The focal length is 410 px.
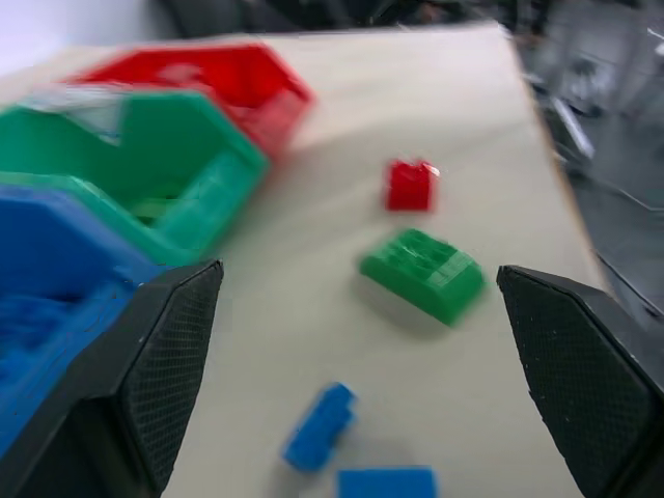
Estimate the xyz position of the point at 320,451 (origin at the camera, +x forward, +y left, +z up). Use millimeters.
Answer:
(149, 4, -74)

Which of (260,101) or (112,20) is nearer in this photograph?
(260,101)

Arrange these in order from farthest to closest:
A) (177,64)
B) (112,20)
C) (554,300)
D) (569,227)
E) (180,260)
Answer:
(112,20)
(177,64)
(569,227)
(180,260)
(554,300)

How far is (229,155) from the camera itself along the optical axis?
25.5 cm

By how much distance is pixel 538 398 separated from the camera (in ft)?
0.269

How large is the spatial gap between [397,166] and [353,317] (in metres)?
0.116

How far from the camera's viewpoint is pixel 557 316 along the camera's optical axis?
0.077 meters

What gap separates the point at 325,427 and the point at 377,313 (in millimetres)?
71

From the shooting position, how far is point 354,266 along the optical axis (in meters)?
0.238

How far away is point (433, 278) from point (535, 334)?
0.113 metres

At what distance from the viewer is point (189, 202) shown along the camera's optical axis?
21.5 cm

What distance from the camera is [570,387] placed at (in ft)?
0.238

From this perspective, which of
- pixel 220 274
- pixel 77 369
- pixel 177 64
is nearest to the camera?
pixel 77 369

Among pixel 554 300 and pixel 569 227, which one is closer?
pixel 554 300

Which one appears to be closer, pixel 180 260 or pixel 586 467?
pixel 586 467

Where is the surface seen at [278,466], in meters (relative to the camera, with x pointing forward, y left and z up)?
(0.152, 0.020, -0.081)

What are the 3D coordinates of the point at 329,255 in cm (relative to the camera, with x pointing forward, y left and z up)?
(24.7, 0.1, -0.3)

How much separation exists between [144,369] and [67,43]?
35.20 inches

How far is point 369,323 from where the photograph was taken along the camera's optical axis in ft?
0.668

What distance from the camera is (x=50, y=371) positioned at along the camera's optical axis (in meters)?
0.143

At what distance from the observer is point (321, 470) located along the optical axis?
14.9 centimetres

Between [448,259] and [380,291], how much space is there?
0.040m

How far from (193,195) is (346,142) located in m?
0.180
